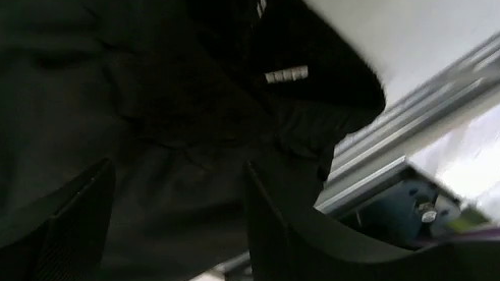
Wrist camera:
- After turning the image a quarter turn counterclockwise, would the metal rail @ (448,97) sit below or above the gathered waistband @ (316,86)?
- Above
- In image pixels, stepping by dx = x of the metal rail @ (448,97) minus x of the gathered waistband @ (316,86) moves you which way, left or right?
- Right
